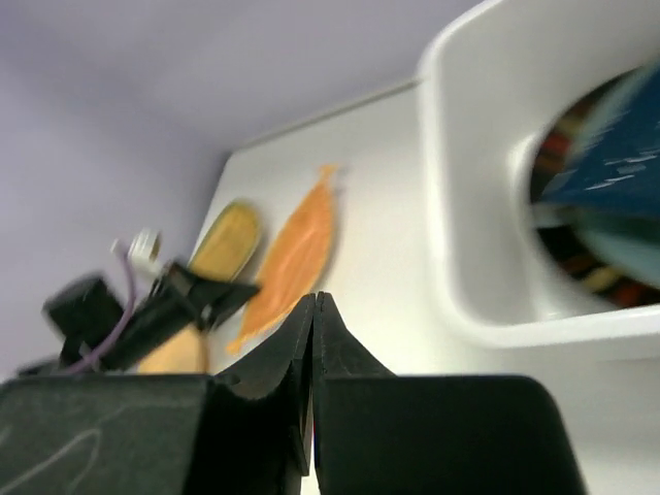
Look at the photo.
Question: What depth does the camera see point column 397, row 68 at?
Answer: 24.1 in.

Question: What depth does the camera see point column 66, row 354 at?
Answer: 17.7 in.

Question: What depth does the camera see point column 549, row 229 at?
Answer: 12.5 in.

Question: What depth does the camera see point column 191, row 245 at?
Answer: 35.9 in.

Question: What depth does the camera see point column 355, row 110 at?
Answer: 26.8 in.

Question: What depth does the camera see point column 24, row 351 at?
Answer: 27.0 in.

